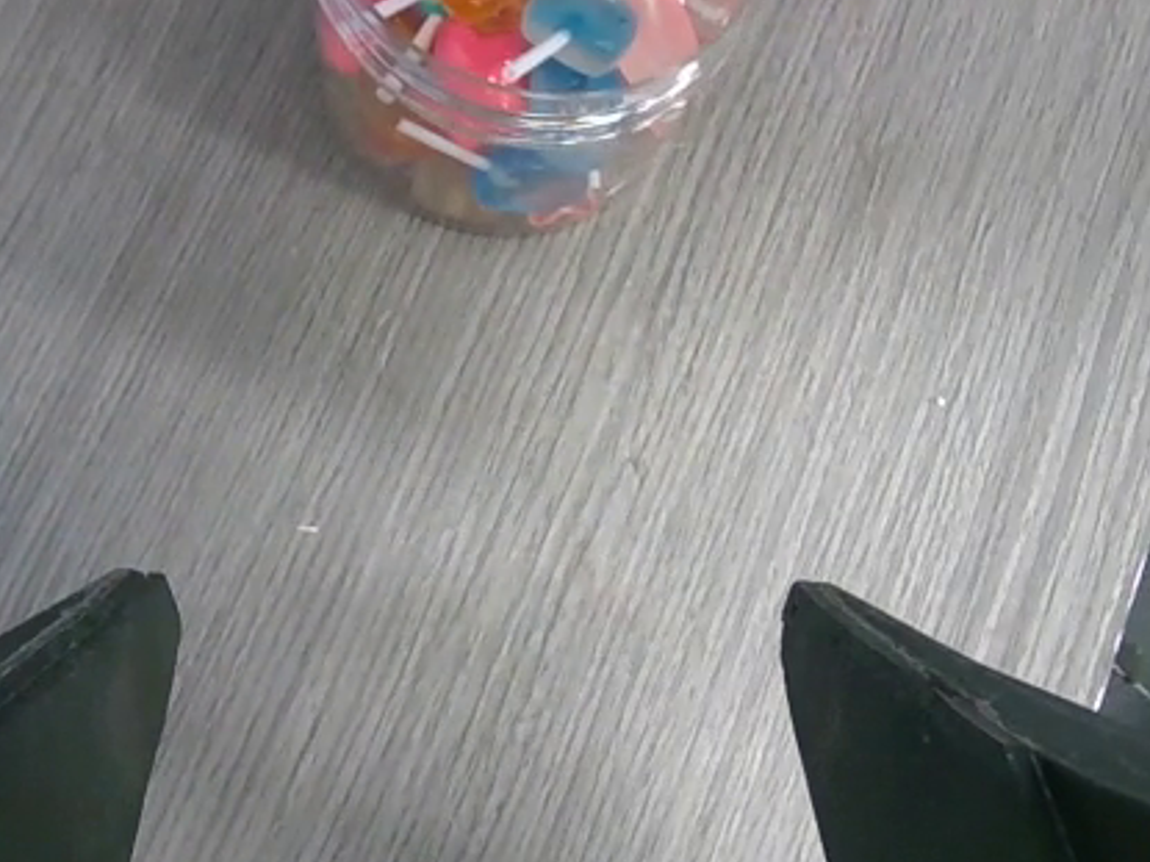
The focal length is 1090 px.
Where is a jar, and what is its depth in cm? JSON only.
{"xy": [494, 139], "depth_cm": 20.0}
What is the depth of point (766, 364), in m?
0.244
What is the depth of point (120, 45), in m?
0.238
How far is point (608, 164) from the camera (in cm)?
21.3
